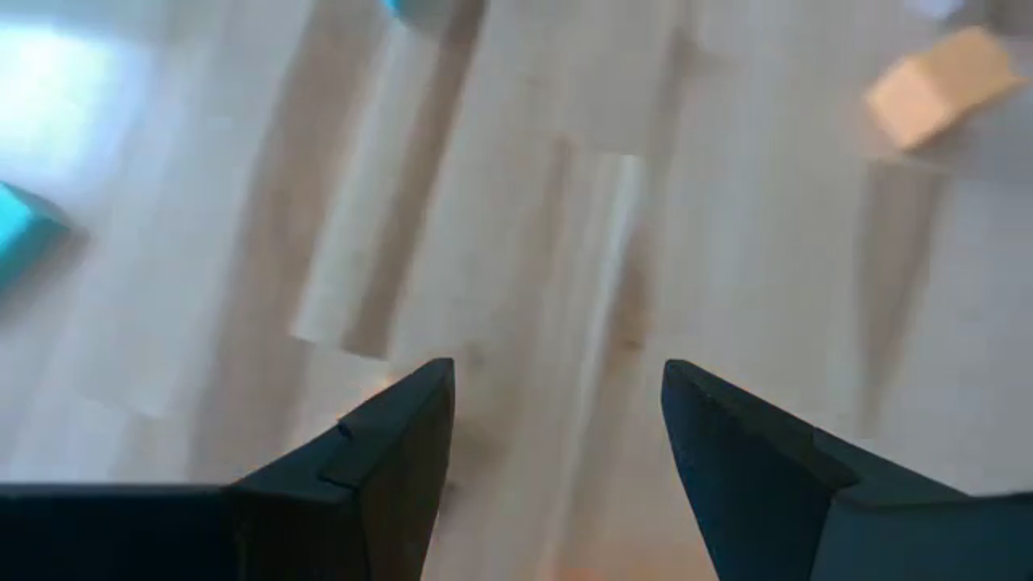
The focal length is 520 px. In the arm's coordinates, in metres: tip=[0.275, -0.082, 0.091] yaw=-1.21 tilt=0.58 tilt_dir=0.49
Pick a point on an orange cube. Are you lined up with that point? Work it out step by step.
Orange cube: at (945, 81)
Spot straight below the gripper: (569, 400)
Error right in the picture ~ 0.147 m
Error up in the picture ~ 0.117 m
Picture right, in the arm's axes = (cos(yaw), sin(yaw)) = (cos(-1.21), sin(-1.21)) = (0.353, -0.936)
Picture up, in the arm's axes = (-sin(yaw), cos(yaw)) = (0.936, 0.353)
Move = error right * picture right + error up * picture up = 0.147 * (0.353, -0.936) + 0.117 * (0.936, 0.353) = (0.161, -0.096) m
Target = tip + move = (0.275, -0.082) + (0.161, -0.096) = (0.436, -0.178) m
Distance to move = sqrt(0.161**2 + (-0.096)**2) = 0.187 m
Lined up (within 0.02 m)? 0.187 >= 0.02, so no
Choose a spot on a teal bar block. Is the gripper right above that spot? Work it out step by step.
Teal bar block: at (34, 228)
Spot straight below the gripper: (569, 400)
Error right in the picture ~ -0.244 m
Error up in the picture ~ 0.079 m
Picture right, in the arm's axes = (cos(yaw), sin(yaw)) = (cos(-1.21), sin(-1.21)) = (0.353, -0.936)
Picture up, in the arm's axes = (-sin(yaw), cos(yaw)) = (0.936, 0.353)
Move = error right * picture right + error up * picture up = -0.244 * (0.353, -0.936) + 0.079 * (0.936, 0.353) = (-0.012, 0.256) m
Target = tip + move = (0.275, -0.082) + (-0.012, 0.256) = (0.263, 0.174) m
Distance to move = sqrt((-0.012)**2 + 0.256**2) = 0.256 m
Lined up (within 0.02 m)? 0.256 >= 0.02, so no
